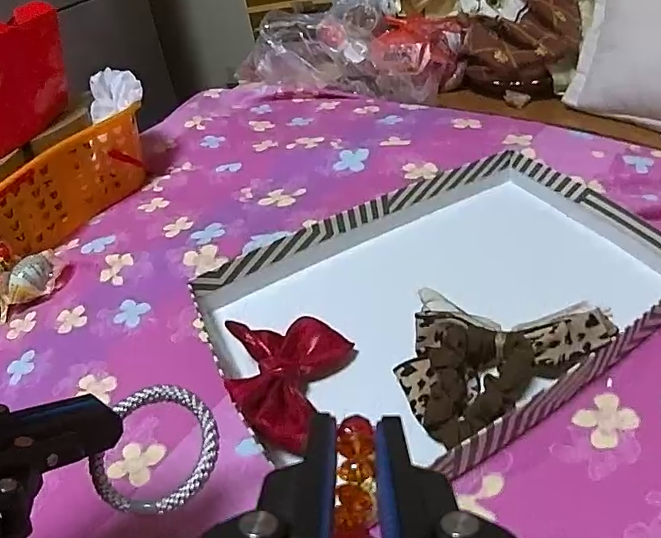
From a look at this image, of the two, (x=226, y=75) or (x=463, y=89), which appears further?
(x=226, y=75)

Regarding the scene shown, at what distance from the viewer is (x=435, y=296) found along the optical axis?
0.985 feet

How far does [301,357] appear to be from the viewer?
0.308 meters

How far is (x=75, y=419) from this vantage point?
6.55 inches

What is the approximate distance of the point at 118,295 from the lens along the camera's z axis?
435 millimetres

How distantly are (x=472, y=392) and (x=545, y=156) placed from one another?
356 mm

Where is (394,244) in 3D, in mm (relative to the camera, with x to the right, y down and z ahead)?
(54, -21, 412)

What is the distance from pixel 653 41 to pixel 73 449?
908 millimetres

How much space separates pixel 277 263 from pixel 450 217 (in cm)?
16.2

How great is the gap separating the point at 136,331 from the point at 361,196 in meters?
0.262

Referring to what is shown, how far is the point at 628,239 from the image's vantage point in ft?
1.135

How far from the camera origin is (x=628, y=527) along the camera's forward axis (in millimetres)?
189

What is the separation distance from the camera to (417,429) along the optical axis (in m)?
0.267

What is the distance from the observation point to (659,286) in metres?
0.317

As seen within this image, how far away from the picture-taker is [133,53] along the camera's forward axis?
1.287 m

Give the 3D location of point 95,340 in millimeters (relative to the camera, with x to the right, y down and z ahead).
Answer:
(-207, 60, 391)

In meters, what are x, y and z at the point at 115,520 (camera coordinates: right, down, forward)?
(-0.132, 0.149, 0.246)

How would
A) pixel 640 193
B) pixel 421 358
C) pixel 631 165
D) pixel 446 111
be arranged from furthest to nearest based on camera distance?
pixel 446 111, pixel 631 165, pixel 640 193, pixel 421 358

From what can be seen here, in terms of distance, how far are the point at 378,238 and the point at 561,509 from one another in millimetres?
272

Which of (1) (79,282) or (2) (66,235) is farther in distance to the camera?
(2) (66,235)

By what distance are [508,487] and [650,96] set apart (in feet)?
2.281

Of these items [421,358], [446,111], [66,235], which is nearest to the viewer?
[421,358]

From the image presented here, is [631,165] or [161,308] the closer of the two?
[161,308]
